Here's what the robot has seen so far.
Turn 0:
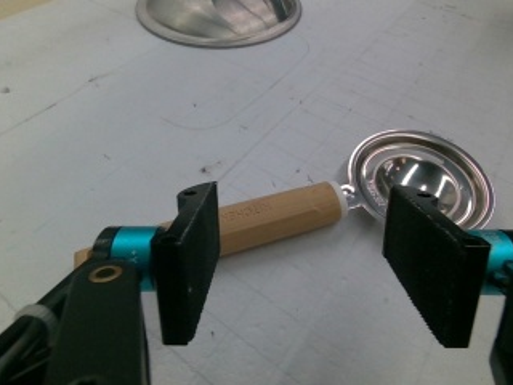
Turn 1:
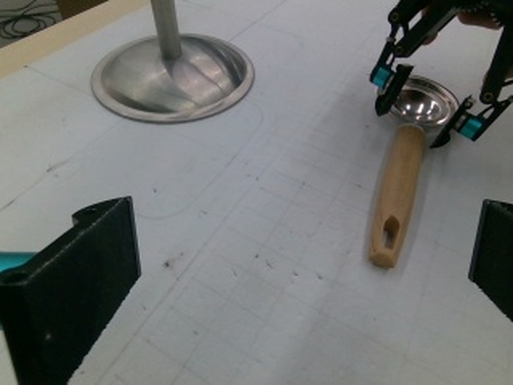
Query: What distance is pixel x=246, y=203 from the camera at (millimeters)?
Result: 237 millimetres
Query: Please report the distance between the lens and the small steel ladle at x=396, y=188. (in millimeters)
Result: 227 millimetres
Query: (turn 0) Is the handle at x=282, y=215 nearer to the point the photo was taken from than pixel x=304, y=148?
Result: yes
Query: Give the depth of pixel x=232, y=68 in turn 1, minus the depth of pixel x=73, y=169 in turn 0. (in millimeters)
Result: 143 millimetres
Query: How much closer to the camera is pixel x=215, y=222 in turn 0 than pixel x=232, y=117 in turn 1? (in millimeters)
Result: 188 millimetres
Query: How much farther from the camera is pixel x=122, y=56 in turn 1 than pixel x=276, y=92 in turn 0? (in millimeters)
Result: 96 millimetres
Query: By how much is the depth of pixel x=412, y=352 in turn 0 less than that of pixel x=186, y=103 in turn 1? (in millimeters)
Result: 163 millimetres
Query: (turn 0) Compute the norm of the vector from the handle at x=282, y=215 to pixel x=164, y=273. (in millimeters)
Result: 91 millimetres
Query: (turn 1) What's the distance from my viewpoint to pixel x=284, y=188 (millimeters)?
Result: 246 millimetres
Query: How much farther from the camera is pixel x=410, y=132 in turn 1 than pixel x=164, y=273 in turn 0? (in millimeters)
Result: 188 millimetres
